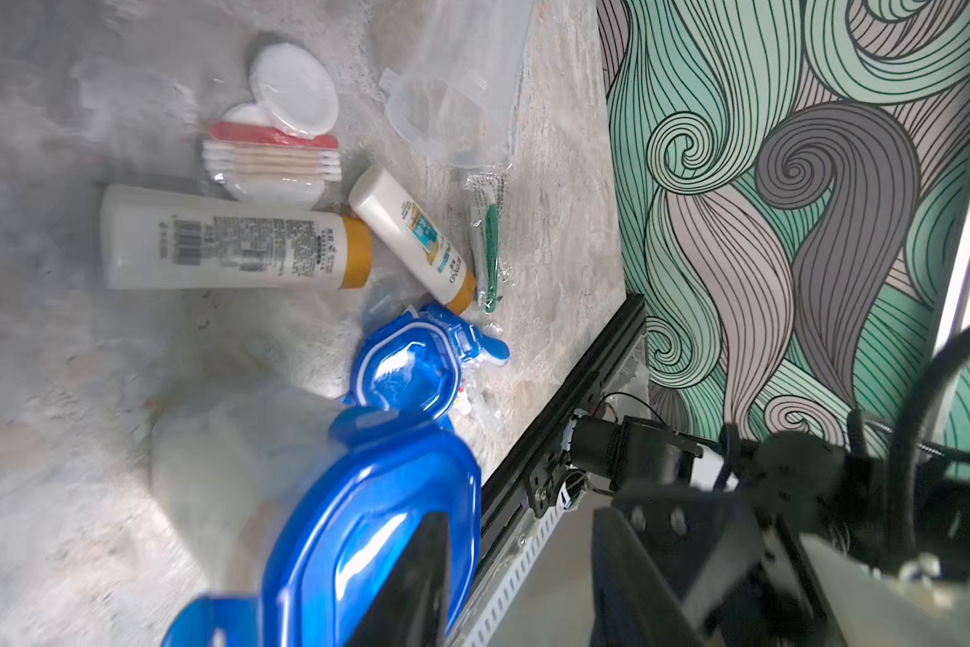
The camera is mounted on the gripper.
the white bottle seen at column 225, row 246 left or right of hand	left
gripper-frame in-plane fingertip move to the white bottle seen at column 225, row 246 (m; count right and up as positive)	(-0.14, 0.02)
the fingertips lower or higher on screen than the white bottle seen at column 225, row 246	lower
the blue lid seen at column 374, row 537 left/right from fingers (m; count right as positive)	-0.05
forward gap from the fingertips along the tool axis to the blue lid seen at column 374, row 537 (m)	0.02
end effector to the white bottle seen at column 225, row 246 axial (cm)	12
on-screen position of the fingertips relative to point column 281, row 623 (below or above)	above
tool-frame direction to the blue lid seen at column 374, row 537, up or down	down
